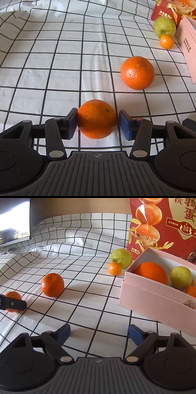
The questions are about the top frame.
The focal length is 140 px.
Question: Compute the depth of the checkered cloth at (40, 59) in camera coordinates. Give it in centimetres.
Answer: Looks like 22 centimetres.

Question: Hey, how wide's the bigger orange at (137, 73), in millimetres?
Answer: About 45 millimetres across.

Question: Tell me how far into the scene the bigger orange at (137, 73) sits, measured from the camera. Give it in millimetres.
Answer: Maybe 175 millimetres.

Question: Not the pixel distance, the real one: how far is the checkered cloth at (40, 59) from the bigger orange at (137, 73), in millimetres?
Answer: They're about 154 millimetres apart.

